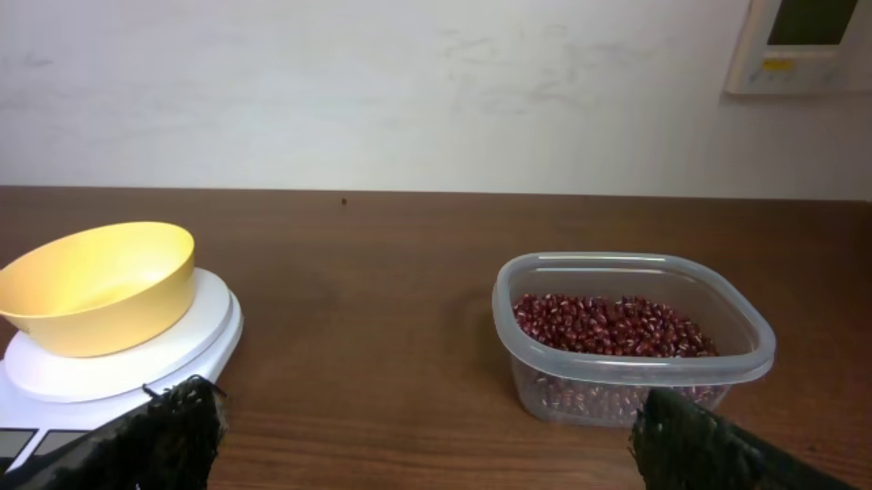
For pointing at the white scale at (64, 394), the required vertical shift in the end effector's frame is down.
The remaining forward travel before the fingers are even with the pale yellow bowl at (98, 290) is 8.8 in.
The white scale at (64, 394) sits 11.6 in from the gripper's fingertips.
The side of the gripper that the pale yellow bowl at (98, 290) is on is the left.
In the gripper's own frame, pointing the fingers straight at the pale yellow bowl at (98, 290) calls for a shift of 10.4 in left and 4.1 in down.
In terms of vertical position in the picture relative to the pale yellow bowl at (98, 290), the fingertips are further down.
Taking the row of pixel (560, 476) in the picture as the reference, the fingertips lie above it.
